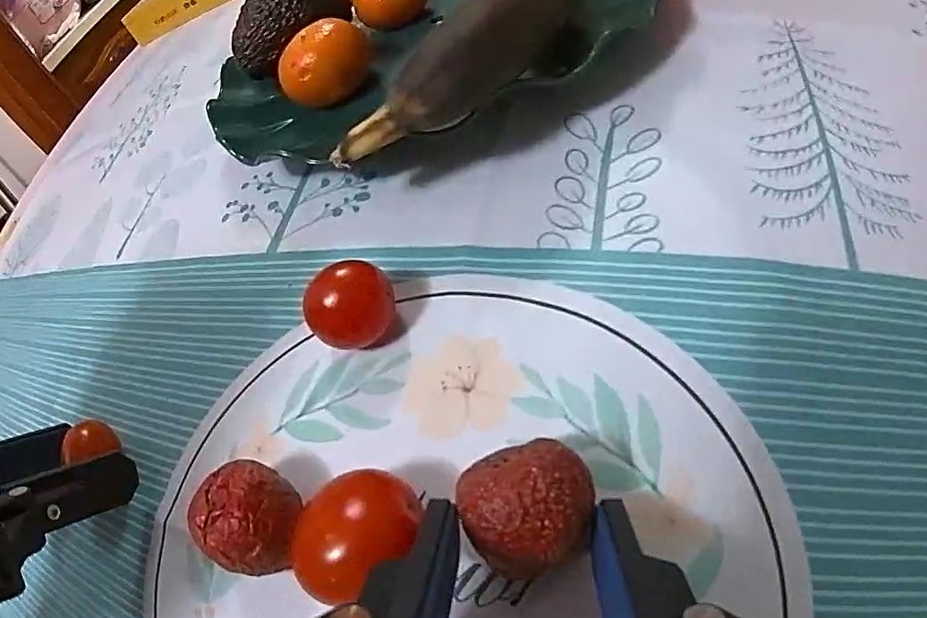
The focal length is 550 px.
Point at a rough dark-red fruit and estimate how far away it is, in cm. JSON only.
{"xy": [526, 506], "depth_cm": 10.8}
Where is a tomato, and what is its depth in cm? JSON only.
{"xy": [354, 533], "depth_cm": 11.6}
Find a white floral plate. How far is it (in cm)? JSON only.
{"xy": [701, 435], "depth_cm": 13.3}
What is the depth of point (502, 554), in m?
0.110
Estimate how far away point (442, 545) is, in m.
0.104
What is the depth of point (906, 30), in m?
0.183
